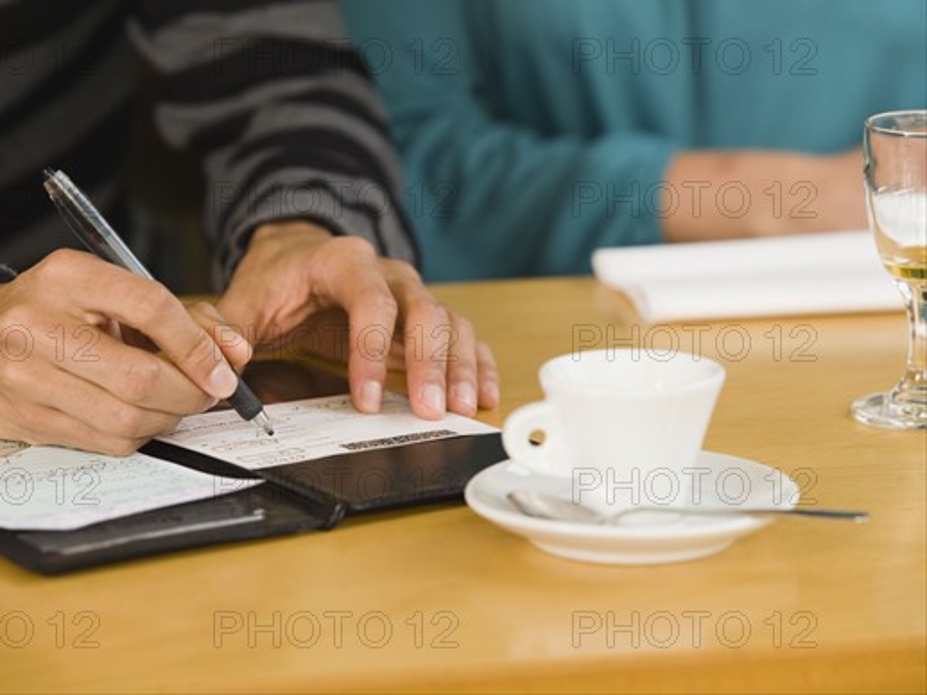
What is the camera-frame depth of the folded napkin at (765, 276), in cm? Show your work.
Opposite edges: (602, 286), (885, 270)
Real size across the view: about 14.2 cm
Size in pixels = sqrt((885 - 602)^2 + (286 - 270)^2) = 283 px
Focal length: about 2930 px
Depth = focal length * real size / size in pixels = 2930 * 14.2 / 283 = 147.0 cm
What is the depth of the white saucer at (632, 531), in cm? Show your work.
Opposite edges: (466, 504), (799, 489)
Real size across the view: about 11.9 cm
Size in pixels = sqrt((799 - 466)^2 + (504 - 489)^2) = 333 px
Depth = focal length * real size / size in pixels = 2930 * 11.9 / 333 = 104.7 cm
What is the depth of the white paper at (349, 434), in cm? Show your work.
Opposite edges: (160, 441), (497, 430)
Real size across the view: about 13.7 cm
Size in pixels = sqrt((497 - 160)^2 + (441 - 430)^2) = 337 px
Depth = focal length * real size / size in pixels = 2930 * 13.7 / 337 = 119.1 cm
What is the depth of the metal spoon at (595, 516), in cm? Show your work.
Opposite edges: (509, 501), (864, 521)
Real size across the view: about 12.8 cm
Size in pixels = sqrt((864 - 509)^2 + (521 - 501)^2) = 356 px
Depth = focal length * real size / size in pixels = 2930 * 12.8 / 356 = 105.3 cm
